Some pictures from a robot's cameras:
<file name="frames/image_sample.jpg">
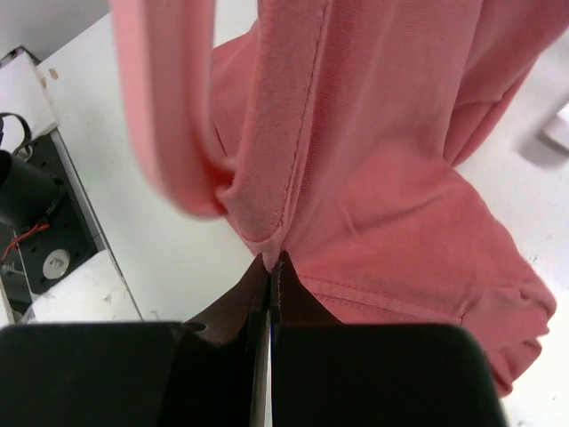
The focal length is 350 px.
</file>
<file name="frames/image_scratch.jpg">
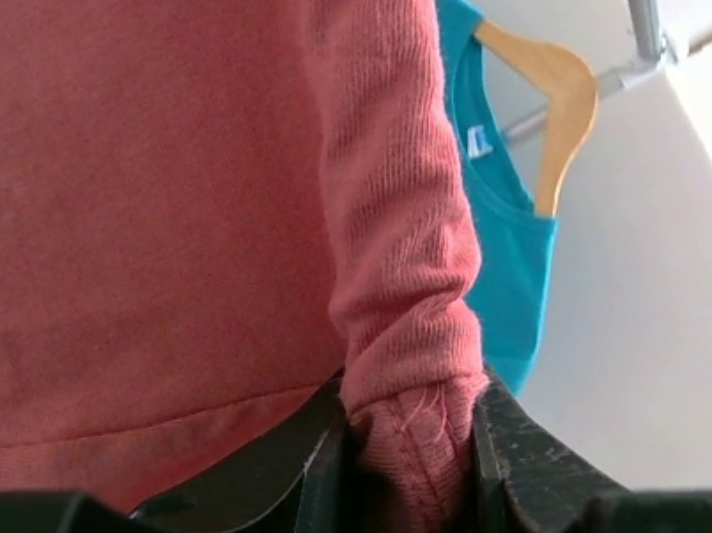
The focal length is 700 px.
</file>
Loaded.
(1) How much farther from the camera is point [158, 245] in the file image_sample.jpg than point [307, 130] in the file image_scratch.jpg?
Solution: 14.6 centimetres.
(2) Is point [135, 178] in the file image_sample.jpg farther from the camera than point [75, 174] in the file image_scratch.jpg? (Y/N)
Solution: Y.
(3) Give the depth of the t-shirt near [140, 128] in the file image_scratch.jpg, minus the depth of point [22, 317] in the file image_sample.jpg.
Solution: -14.6 centimetres.
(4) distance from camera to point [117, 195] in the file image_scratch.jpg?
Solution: 18.4 centimetres.
